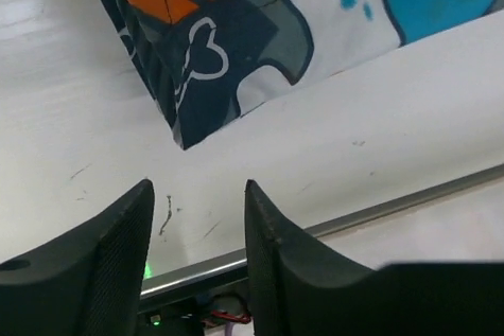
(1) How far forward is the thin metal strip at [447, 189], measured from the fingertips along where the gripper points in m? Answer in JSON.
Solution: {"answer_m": 0.091}
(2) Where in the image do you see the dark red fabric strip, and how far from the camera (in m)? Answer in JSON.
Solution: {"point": null, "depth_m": null}
